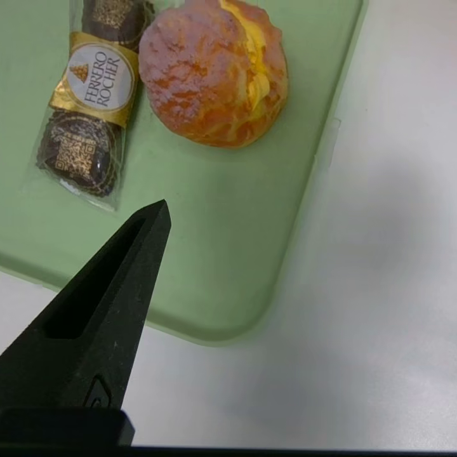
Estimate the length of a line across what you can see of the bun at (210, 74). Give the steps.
True size ≈ 7.3 cm
Edge pixels: (140, 74), (288, 74)
Size in the image = 288 - 140 = 148 px
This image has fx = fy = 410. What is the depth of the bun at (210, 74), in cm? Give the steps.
Depth = focal length × true size / size in the image = 410 × 7.3 / 148 = 20.2 cm
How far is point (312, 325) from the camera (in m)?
0.223
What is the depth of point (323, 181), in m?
0.232
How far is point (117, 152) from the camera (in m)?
0.233
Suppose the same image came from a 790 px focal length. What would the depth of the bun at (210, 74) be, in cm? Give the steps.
Depth = focal length × true size / size in the image = 790 × 7.3 / 148 = 39.0 cm
